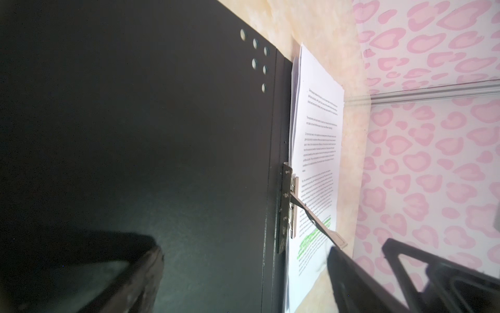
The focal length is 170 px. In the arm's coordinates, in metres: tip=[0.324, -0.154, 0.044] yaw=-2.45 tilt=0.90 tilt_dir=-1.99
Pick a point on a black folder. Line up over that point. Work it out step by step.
Black folder: at (144, 128)
Where the gripper would land: (202, 233)
Offset right in the image ≈ -0.032 m
Offset up in the image ≈ 0.064 m
Image right, in the arm's axes = (cos(yaw), sin(yaw)) = (cos(-2.45), sin(-2.45)) = (-0.770, -0.638)
Image up, in the arm's axes = (-sin(yaw), cos(yaw)) = (0.638, -0.770)
Move = offset right × image right + offset up × image up = -0.032 × (-0.770, -0.638) + 0.064 × (0.638, -0.770) = (0.065, -0.029) m
Goal = tip + move = (0.324, -0.154) + (0.065, -0.029) = (0.389, -0.183) m
Length of the move = √(0.065² + (-0.029)²) = 0.071 m
Lined up already (within 0.02 m)? 0.071 ≥ 0.02, so no
